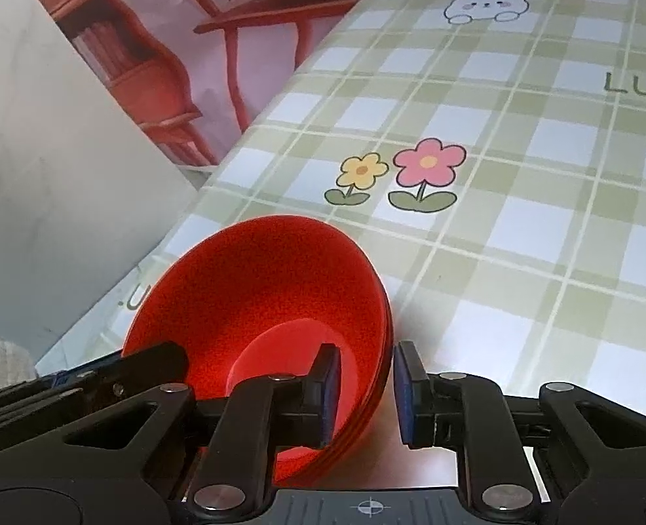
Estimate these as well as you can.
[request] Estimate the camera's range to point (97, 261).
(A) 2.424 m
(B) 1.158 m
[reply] B
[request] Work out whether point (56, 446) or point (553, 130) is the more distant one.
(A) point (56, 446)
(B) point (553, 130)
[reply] B
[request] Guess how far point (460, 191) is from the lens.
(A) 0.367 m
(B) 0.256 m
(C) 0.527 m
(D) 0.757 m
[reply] B
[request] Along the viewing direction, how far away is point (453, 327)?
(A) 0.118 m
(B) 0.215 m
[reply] B
